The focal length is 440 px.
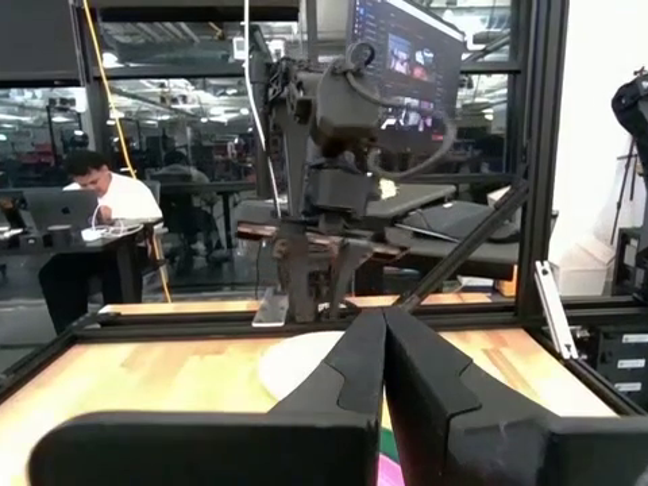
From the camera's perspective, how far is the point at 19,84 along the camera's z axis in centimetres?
299.6

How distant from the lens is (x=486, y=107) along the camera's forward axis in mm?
3429

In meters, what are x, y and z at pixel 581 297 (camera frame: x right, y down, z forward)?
(0.459, 0.098, 0.759)

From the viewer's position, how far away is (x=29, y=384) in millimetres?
564

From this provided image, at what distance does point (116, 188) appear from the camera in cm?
220.9

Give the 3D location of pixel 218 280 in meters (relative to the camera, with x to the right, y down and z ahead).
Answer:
(-0.821, 0.290, 3.424)

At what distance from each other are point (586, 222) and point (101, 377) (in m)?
3.471

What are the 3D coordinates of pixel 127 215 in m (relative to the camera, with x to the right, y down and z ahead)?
(-0.983, -0.138, 2.218)

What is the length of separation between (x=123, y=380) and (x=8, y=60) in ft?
10.670

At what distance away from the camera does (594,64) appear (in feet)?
9.719

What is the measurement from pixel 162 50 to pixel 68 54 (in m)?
0.632

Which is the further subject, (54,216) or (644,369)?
(54,216)

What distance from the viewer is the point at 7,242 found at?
1769 mm

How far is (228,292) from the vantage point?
321.5 cm

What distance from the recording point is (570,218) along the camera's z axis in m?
3.216

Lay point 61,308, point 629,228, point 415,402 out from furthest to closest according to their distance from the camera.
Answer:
1. point 629,228
2. point 61,308
3. point 415,402

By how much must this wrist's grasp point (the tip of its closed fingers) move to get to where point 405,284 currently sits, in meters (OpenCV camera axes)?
(0.187, 0.081, 0.957)

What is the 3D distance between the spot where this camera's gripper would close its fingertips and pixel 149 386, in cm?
52.6

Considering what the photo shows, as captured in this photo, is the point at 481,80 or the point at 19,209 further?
the point at 481,80

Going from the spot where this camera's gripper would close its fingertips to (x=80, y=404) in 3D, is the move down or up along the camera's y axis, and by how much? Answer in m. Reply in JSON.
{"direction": "down", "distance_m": 0.169}

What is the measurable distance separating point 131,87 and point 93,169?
4.713 ft

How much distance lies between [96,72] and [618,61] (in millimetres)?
3588

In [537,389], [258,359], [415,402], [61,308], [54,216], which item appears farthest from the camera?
[61,308]

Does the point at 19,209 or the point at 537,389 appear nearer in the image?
the point at 537,389

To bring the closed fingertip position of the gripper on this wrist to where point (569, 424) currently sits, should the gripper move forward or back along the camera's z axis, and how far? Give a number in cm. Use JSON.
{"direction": "back", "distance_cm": 7.5}

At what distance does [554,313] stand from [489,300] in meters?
0.160

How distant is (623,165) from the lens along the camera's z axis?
10.013 feet
